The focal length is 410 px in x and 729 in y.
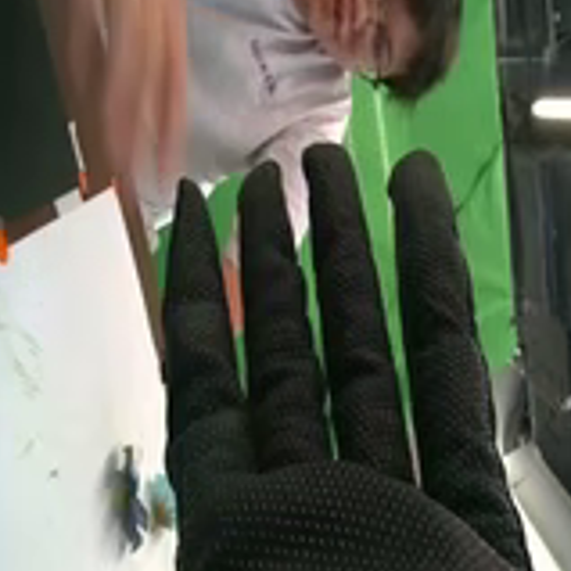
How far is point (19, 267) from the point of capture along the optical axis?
278mm

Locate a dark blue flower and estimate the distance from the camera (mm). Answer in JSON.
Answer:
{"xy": [123, 497], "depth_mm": 354}

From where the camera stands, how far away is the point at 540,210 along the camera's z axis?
2.303 m

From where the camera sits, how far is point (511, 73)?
2380 millimetres

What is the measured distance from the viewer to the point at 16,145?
297mm

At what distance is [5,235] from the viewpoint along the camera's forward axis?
0.889 ft

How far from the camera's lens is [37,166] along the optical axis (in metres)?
0.317

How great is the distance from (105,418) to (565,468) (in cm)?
355.1

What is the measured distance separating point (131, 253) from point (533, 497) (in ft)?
11.616

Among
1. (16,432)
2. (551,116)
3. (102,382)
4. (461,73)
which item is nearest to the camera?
(16,432)

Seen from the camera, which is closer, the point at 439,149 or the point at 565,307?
the point at 439,149

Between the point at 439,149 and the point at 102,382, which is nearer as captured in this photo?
the point at 102,382

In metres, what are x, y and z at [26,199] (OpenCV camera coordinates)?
(-0.174, -0.033, 0.298)

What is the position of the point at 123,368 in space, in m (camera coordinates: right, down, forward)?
(-0.147, 0.043, 0.394)

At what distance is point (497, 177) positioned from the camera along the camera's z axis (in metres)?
1.396

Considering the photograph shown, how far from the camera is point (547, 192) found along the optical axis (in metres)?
2.221

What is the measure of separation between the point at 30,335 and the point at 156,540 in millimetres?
174

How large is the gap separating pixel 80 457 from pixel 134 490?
48 mm
